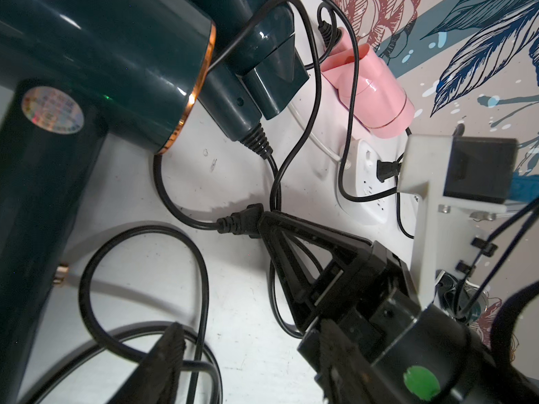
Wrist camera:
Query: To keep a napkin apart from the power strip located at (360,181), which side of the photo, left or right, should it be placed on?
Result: Left
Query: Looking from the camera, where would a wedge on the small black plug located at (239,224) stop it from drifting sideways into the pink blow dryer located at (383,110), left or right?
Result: Right
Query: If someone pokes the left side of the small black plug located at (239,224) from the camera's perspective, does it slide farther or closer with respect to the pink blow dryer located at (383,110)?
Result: Closer
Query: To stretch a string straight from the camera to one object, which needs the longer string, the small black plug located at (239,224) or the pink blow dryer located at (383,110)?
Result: The pink blow dryer
